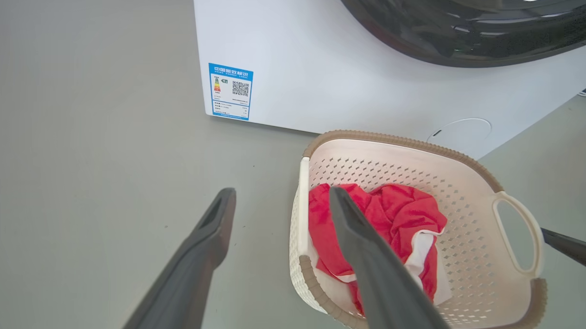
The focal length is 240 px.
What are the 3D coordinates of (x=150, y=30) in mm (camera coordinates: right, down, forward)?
(-379, -359, 619)

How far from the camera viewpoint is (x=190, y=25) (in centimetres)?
66.3

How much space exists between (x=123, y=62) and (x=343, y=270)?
648mm

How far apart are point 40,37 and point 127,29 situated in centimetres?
19.8

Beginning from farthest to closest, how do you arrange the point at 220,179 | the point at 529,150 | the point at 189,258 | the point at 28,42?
the point at 529,150 → the point at 28,42 → the point at 220,179 → the point at 189,258

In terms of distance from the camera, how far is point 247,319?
1.045ft

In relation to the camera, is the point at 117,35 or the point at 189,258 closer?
the point at 189,258

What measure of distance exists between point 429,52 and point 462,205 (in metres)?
0.241

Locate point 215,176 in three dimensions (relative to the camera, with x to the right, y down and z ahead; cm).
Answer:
(-14.4, 2.2, 43.4)

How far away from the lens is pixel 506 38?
0.975 feet

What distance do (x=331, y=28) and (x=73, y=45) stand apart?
621 millimetres

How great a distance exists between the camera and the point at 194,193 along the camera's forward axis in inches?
16.00

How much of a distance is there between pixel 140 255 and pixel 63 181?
19.2cm

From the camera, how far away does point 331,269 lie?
35.7cm

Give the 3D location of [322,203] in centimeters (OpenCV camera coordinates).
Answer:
(5.1, 7.0, 41.3)

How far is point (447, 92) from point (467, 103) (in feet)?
0.176

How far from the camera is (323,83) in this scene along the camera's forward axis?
400 millimetres

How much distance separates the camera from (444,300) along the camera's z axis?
347 mm

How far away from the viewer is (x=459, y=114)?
43.9 cm

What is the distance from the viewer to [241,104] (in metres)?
0.456

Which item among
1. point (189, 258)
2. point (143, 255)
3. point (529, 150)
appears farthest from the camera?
point (529, 150)

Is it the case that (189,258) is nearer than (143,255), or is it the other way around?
(189,258)
